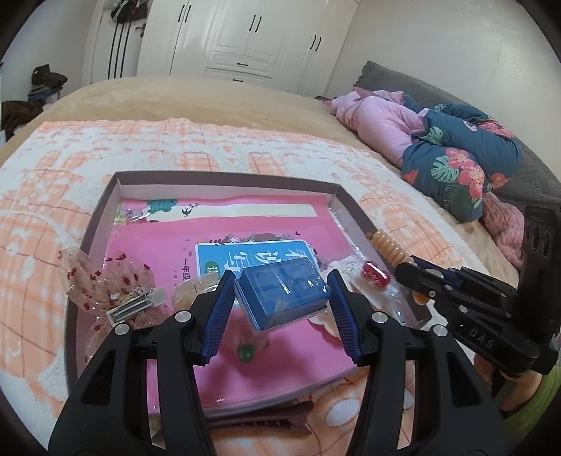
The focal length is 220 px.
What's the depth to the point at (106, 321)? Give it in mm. 83 mm
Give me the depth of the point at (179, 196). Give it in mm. 233 mm
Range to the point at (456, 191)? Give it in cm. 49.1 cm
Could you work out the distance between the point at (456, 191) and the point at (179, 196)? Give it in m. 0.706 m
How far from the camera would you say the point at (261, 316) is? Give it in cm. 9.0 cm
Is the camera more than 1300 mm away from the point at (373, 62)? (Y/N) Y
